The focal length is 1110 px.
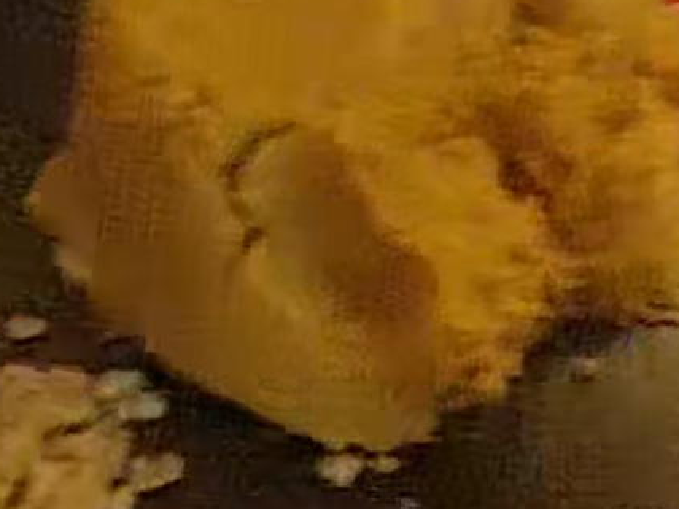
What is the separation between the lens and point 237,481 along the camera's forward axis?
501 mm

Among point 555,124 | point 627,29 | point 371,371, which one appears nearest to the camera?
point 371,371

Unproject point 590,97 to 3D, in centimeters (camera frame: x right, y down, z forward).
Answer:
(12.5, -7.8, 54.7)

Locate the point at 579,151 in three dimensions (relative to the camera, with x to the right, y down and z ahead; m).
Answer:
(0.117, -0.050, 0.538)

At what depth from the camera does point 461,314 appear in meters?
0.478

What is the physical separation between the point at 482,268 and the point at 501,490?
0.097 m

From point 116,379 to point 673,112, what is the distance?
0.974 feet

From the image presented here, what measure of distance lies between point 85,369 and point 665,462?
266 mm

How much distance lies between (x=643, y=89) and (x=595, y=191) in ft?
0.196

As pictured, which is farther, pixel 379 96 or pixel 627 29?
pixel 627 29

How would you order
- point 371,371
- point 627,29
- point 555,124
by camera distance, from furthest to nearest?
point 627,29 → point 555,124 → point 371,371

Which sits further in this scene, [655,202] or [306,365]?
[655,202]

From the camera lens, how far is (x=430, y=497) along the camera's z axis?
48.6 cm

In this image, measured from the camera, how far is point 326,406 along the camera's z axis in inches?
18.83

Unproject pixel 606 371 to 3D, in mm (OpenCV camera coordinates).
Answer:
(127, 55, 525)

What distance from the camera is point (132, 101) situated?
0.483 m

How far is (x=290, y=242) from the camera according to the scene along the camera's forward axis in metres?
0.475

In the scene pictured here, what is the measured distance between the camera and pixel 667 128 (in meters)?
0.538

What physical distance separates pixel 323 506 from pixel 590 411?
0.130 meters

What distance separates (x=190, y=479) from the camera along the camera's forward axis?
0.502m

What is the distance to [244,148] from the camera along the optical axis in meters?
0.468

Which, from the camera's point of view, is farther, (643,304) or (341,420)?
(643,304)

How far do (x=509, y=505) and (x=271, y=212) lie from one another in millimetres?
163
